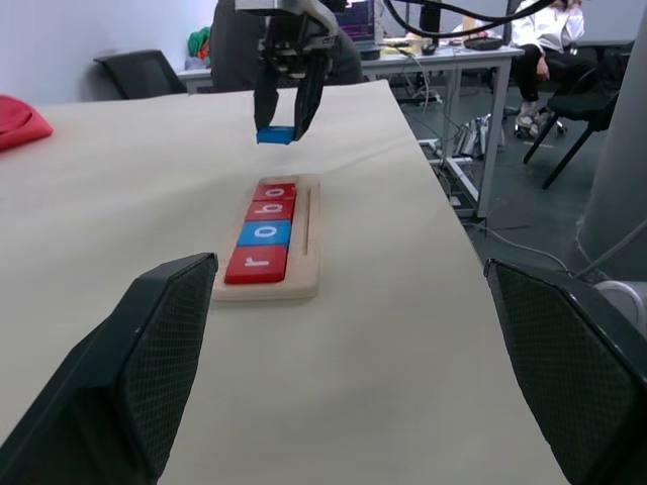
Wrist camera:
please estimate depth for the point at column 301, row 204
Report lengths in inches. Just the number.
11.2

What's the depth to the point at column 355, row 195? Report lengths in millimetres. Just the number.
309

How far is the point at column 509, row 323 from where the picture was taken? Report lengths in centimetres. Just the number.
9.1

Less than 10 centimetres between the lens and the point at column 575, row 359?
yes

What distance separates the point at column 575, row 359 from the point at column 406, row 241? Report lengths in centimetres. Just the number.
18.1

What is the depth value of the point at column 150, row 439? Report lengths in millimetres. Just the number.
64

